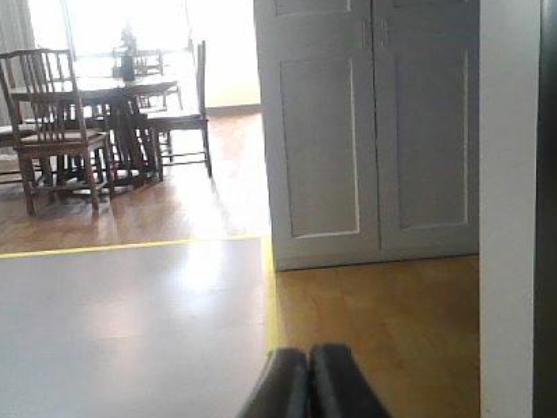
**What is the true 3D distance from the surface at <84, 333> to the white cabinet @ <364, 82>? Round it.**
About 143 cm.

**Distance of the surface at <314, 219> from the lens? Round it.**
About 287 cm.

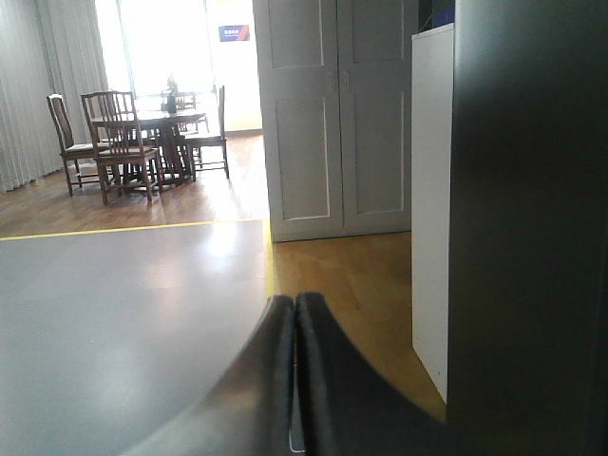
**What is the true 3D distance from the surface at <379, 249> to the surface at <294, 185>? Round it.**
About 63 cm.

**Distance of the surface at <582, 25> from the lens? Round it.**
About 64 cm.

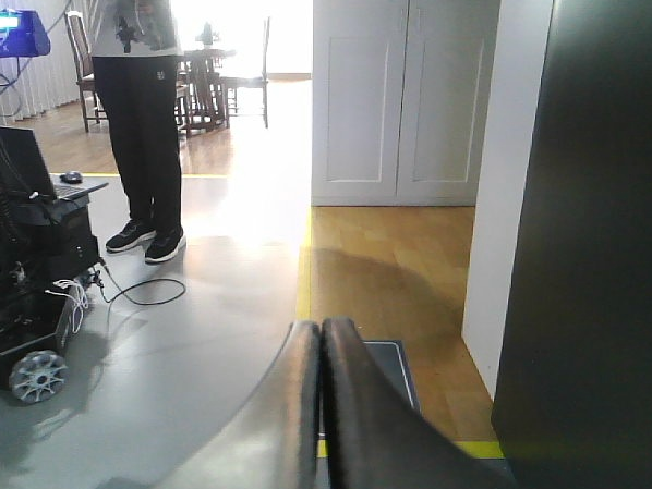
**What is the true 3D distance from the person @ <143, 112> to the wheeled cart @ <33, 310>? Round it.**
About 92 cm.

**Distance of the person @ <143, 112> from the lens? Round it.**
About 214 cm.

